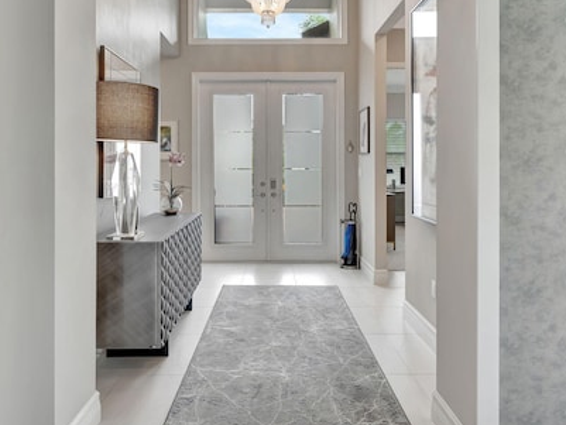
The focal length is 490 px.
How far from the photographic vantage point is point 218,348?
3339mm

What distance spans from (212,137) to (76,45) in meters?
4.23

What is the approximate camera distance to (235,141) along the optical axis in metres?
6.29

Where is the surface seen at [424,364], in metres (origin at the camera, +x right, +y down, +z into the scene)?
(0.87, 0.94, 3.14)

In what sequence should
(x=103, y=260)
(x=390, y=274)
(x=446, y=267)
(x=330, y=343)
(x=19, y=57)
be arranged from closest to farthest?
(x=19, y=57), (x=446, y=267), (x=103, y=260), (x=330, y=343), (x=390, y=274)

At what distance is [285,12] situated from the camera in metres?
6.19

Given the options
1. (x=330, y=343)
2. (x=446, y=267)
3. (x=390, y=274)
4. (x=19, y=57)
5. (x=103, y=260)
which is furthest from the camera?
(x=390, y=274)

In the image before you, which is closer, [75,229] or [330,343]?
[75,229]

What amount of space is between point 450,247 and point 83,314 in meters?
1.66

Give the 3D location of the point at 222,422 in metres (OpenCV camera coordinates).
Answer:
(-0.29, 1.00, 2.38)

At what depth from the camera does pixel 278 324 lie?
3855 millimetres

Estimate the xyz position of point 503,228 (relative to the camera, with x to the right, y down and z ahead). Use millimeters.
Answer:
(845, 56, 1925)

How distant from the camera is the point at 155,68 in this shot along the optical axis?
470cm

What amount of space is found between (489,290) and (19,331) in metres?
1.80

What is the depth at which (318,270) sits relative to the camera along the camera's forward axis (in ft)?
19.3

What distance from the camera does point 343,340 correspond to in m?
3.50

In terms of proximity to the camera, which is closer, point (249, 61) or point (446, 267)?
point (446, 267)

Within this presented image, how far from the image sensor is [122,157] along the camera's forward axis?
2979mm

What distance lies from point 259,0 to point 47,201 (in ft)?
11.5

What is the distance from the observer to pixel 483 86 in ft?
6.04

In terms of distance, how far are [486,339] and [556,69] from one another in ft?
3.49

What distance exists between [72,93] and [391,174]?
8.81 metres

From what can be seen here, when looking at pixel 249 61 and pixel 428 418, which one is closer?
pixel 428 418
